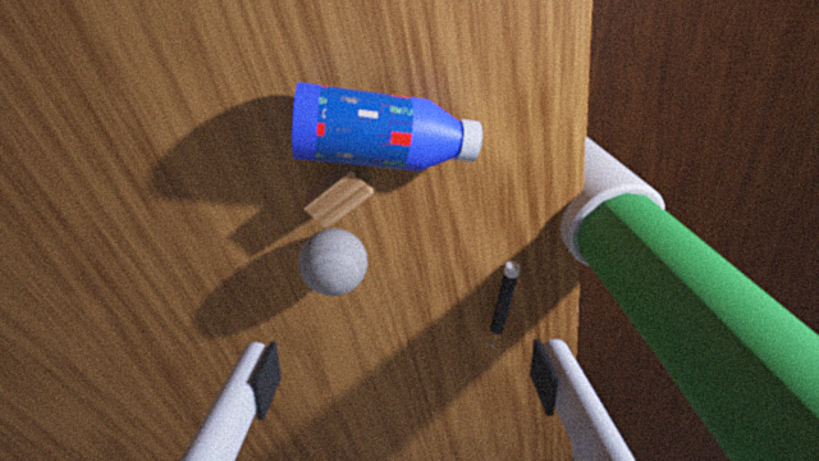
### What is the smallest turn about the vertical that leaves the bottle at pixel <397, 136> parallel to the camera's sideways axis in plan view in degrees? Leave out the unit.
10

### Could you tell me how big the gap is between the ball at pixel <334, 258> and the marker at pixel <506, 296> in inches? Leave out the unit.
5.4

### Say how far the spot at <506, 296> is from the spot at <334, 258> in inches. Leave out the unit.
7.3

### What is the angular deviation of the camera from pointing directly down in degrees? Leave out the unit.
34

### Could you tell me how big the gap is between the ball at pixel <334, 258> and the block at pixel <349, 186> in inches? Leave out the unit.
0.3

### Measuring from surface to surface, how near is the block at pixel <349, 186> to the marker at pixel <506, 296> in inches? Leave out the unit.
6.3

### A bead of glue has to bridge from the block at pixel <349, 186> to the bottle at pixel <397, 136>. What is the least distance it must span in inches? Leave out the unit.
0.2

